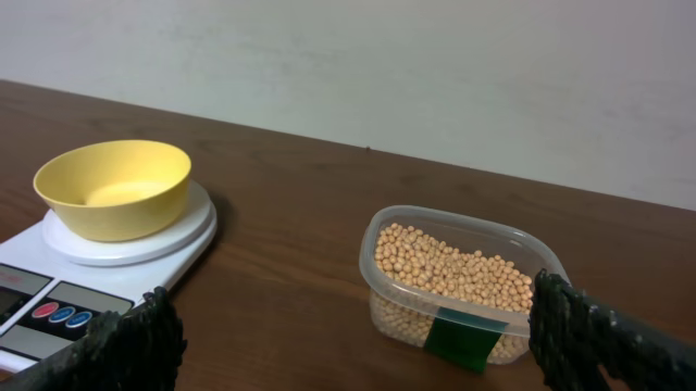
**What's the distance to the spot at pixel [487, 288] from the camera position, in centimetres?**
29.2

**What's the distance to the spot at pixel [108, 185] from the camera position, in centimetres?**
34.0

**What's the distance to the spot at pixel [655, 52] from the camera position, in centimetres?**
46.3

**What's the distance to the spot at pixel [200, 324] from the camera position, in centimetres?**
28.2

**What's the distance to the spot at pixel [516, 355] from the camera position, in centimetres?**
26.8

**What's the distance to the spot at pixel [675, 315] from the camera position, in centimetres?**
35.3

